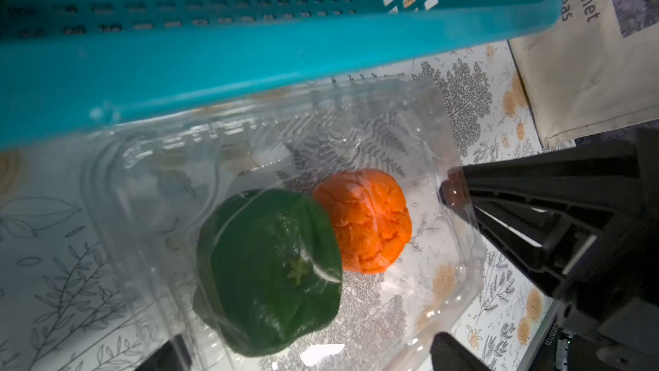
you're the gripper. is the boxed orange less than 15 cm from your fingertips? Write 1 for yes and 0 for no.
1
